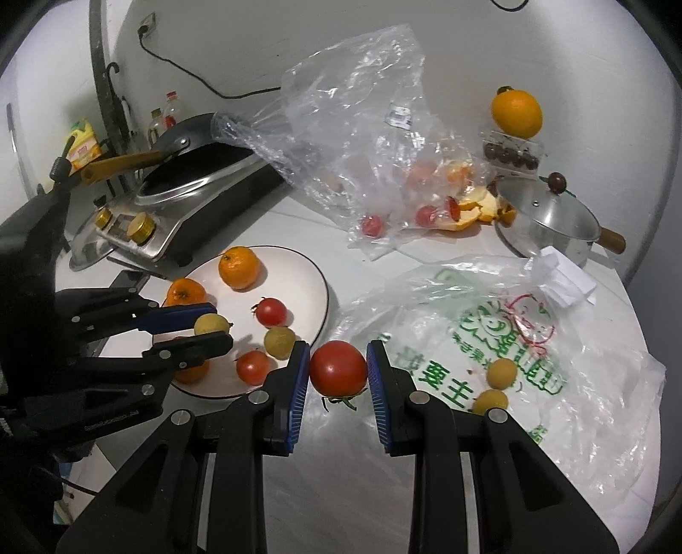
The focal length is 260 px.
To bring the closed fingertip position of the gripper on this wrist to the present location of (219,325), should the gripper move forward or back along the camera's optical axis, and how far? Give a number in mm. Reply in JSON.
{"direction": "forward", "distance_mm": 35}

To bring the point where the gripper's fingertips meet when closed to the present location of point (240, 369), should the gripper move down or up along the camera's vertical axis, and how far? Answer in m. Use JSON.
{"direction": "down", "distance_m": 0.032}

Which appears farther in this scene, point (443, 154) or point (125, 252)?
point (125, 252)

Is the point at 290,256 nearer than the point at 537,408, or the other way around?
the point at 537,408

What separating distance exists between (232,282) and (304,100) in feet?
0.710

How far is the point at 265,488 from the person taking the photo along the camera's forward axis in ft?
0.435

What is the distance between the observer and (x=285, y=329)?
205 mm

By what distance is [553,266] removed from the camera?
0.155 meters

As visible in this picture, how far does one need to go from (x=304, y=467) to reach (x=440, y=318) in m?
0.167

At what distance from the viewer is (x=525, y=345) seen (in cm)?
19.0

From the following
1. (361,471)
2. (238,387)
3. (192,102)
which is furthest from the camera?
(192,102)

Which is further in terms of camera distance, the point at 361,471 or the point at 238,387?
the point at 238,387

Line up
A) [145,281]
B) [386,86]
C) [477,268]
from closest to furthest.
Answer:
[477,268]
[386,86]
[145,281]

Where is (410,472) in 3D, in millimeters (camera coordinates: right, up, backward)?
(49, -131, -137)

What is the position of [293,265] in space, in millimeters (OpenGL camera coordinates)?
(-45, 14, -269)

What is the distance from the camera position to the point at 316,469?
0.144 m

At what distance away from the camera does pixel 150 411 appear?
0.091m

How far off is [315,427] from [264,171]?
1.220ft

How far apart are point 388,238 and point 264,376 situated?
214mm

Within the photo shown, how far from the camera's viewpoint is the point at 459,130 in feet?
1.475

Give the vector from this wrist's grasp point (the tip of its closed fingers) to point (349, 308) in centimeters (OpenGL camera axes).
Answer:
(1.0, 0.9, -11.0)

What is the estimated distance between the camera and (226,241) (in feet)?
1.193

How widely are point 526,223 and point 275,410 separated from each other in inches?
12.71

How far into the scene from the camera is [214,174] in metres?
0.337

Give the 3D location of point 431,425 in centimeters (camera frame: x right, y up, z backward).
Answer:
(2.7, -4.2, -6.3)

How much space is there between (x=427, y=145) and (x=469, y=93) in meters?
0.285

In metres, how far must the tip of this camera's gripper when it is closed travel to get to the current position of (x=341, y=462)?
0.091
